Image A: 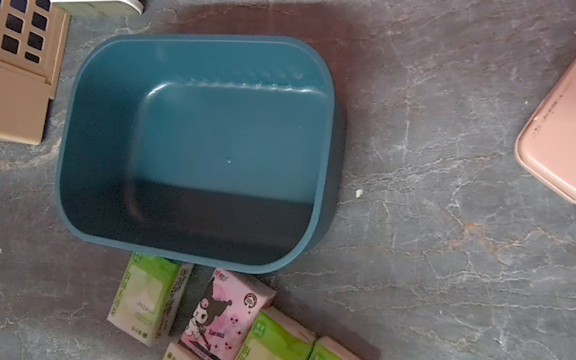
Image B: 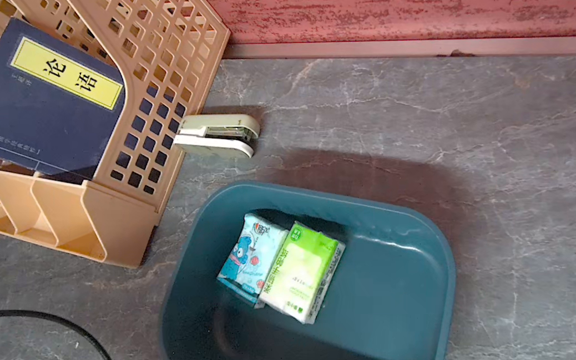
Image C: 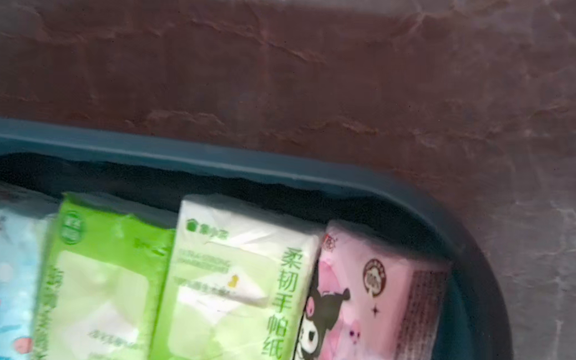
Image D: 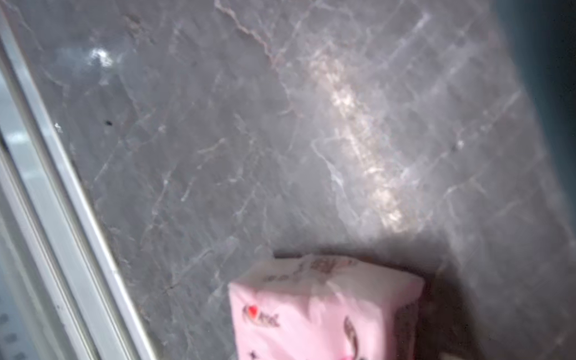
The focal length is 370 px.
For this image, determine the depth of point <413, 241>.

roughly 98mm

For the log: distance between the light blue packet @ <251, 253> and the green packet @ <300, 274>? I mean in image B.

roughly 55mm

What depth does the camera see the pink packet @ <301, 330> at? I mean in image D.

roughly 93mm

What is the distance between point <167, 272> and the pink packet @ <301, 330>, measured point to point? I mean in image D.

roughly 82mm

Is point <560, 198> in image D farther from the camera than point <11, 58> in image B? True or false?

false

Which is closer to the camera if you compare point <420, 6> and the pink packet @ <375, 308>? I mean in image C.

the pink packet @ <375, 308>

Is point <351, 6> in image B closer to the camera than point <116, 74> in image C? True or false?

false

